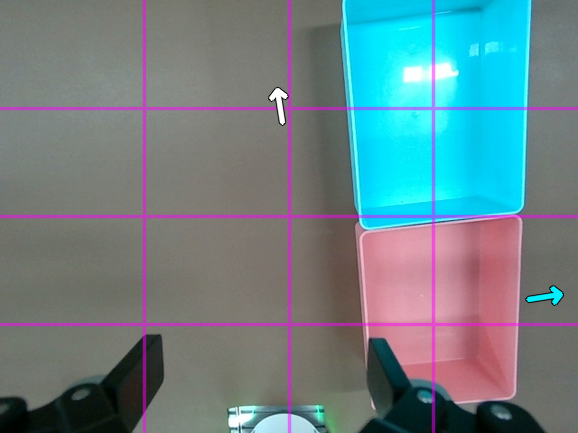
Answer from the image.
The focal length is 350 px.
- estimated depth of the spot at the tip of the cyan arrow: 63 cm
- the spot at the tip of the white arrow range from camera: 57 cm
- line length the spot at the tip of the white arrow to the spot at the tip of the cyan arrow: 63 cm
